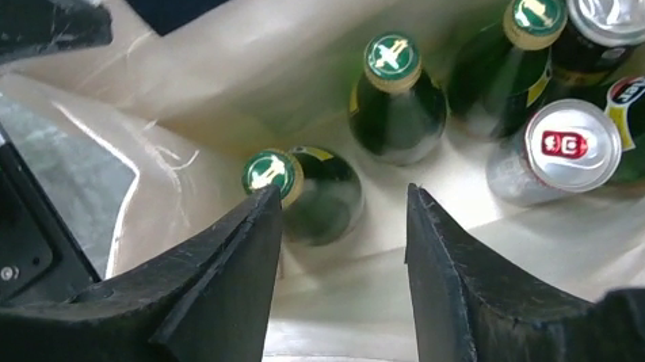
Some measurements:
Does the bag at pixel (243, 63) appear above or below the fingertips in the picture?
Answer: above
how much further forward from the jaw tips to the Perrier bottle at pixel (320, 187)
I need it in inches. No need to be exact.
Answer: approx. 3 in
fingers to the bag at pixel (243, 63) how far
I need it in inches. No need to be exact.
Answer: approx. 5 in
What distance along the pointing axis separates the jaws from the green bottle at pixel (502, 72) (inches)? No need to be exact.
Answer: approx. 6 in
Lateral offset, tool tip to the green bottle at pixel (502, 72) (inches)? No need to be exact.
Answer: 3 in to the right
